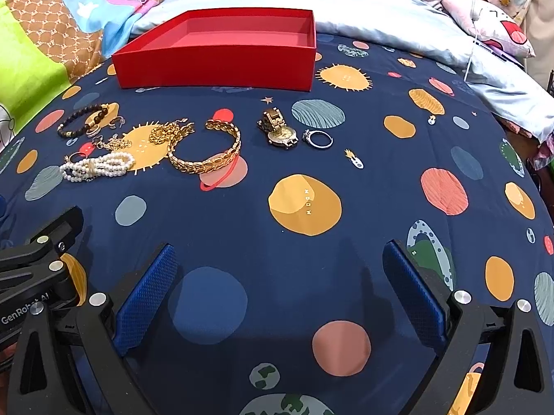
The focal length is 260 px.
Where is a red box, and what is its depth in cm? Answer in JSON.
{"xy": [246, 47], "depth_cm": 22.4}
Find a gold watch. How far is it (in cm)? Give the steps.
Pixel: (282, 136)
Opposite edges: (263, 112), (290, 147)
Span in pixels = √((290 - 263)² + (147 - 112)²) = 44 px
True span ≈ 3.5 cm
Distance from the camera = focal length × true span / span in pixels = 260 × 3.5 / 44 = 20.7 cm
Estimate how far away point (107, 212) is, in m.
0.148
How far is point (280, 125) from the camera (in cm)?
19.8
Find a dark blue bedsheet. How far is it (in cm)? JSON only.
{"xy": [282, 303], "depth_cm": 11.9}
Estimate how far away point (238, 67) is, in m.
0.241
